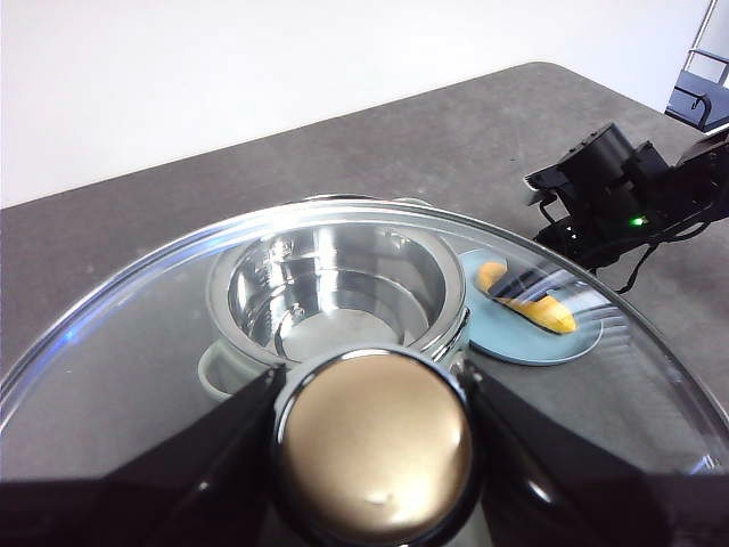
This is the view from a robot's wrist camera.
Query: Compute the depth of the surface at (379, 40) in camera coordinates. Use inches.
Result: 37 in from the camera.
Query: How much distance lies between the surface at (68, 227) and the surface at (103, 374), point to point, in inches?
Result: Roughly 12 in in a straight line.
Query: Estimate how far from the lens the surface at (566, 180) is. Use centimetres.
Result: Its depth is about 52 cm.
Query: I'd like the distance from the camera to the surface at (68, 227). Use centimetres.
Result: It's about 74 cm away.
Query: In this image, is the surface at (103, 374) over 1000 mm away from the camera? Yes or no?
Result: no
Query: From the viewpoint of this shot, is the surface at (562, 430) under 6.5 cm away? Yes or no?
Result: no
